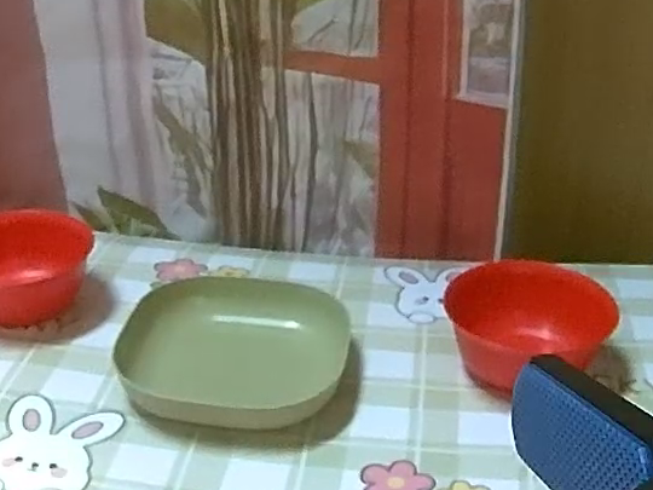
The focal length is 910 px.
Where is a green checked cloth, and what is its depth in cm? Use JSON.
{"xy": [405, 483], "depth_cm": 49.2}
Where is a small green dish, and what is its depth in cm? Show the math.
Position in the image: (211, 352)
Opposite edges: (118, 338), (345, 365)
Size in the image = √((345 − 118)² + (365 − 338)²) = 229 px
Real size ≈ 15.0 cm
Depth = focal length × real size / size in the image = 910 × 15.0 / 229 = 59.6 cm
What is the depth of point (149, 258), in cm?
74.5
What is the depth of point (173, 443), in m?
0.532
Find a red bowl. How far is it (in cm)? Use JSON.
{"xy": [22, 292], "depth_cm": 62.2}
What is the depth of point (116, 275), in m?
0.722
